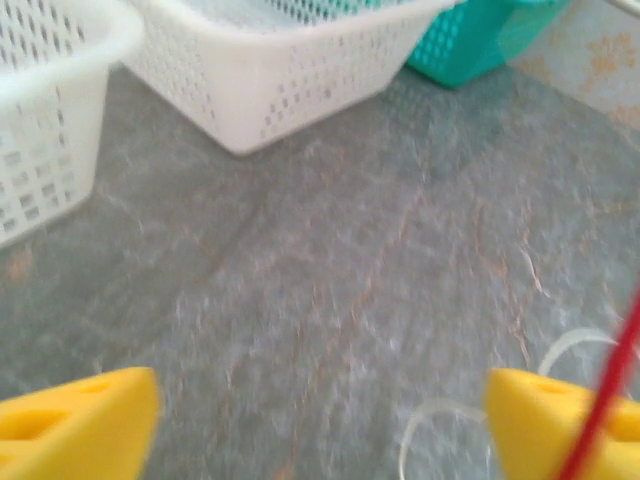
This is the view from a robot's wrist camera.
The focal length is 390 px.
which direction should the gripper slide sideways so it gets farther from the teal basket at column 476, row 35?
Left.
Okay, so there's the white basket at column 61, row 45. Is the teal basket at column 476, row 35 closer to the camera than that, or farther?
Farther.
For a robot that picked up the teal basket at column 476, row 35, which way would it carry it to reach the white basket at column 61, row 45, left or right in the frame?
Left.
